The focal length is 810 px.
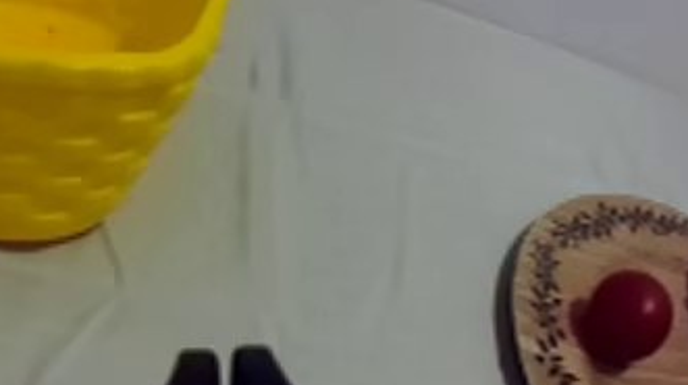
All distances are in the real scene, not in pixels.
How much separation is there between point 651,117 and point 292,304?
0.44 m

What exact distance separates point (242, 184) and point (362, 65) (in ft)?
0.56

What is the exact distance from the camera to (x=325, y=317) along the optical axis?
0.39 metres

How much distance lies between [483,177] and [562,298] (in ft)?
0.37

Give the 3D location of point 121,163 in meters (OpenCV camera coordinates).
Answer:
(-0.092, -0.012, 0.326)

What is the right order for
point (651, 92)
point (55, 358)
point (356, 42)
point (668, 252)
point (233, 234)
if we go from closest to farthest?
point (55, 358) → point (233, 234) → point (668, 252) → point (356, 42) → point (651, 92)

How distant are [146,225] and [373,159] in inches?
6.25

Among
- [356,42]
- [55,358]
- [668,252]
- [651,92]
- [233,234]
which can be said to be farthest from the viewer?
[651,92]

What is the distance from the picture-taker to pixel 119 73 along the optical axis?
28.1cm

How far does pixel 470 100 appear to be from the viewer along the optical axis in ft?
1.91

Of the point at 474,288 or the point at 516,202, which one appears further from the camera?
the point at 516,202

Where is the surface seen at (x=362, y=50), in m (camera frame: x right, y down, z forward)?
(0.015, -0.102, 0.581)

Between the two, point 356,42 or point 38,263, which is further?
point 356,42

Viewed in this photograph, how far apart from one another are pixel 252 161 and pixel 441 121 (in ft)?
0.51

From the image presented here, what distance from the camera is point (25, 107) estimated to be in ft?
0.91

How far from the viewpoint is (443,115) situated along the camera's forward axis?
55.5cm

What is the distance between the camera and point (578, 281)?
0.45 m

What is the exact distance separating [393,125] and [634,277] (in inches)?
7.44

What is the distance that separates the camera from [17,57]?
0.26 m

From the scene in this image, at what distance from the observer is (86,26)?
478 millimetres

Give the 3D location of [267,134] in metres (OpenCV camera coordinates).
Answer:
(-0.046, -0.035, 0.477)

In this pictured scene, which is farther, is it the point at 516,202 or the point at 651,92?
the point at 651,92

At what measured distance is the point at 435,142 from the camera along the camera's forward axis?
1.733 ft
